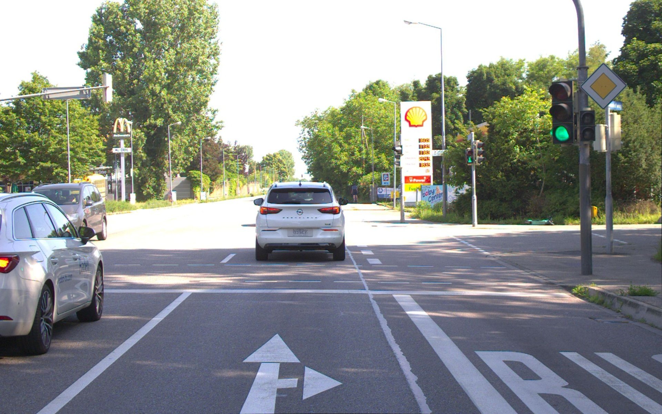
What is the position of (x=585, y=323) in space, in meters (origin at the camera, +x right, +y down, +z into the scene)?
(2.99, 1.39, 13.78)

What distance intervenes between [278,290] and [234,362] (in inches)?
277

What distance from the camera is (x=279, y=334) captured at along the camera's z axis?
481 inches

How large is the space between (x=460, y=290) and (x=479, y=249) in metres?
10.0

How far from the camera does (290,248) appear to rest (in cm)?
2331

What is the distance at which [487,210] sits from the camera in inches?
1954

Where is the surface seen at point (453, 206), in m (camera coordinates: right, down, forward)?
(5.87, 0.18, 55.49)

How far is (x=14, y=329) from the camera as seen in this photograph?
9.71 metres

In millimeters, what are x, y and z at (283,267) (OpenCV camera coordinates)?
(-820, 1177, 21551)

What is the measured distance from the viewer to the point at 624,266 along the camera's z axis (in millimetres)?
23021

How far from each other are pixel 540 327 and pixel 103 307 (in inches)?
191

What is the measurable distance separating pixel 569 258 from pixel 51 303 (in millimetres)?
16710

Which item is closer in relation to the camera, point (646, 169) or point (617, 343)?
point (617, 343)

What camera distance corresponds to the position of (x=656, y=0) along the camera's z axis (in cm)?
5202

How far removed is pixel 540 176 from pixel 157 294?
3446 centimetres

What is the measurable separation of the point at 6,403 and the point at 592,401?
4.20m

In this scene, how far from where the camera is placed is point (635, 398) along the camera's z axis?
8804mm

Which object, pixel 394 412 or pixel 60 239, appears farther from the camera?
pixel 60 239

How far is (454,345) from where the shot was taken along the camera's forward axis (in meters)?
11.6

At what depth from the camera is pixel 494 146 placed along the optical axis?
49.0 meters

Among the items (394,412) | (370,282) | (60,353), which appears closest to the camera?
(394,412)

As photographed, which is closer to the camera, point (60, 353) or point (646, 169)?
point (60, 353)

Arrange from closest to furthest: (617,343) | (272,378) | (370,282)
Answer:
(272,378)
(617,343)
(370,282)
